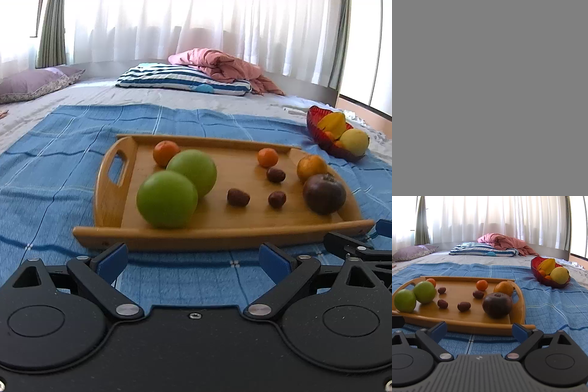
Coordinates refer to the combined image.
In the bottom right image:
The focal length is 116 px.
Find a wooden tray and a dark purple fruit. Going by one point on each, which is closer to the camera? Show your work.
Wooden tray: at (456, 323), depth ~ 20.2 cm
Dark purple fruit: at (497, 304), depth ~ 22.4 cm
Comparison: 20.2 < 22.4
Closer: wooden tray
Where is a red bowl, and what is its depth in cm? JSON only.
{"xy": [537, 272], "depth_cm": 45.3}
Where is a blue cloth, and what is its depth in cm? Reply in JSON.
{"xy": [559, 312], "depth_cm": 24.7}
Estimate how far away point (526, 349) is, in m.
0.061
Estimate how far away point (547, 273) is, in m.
0.451
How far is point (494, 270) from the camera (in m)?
0.579
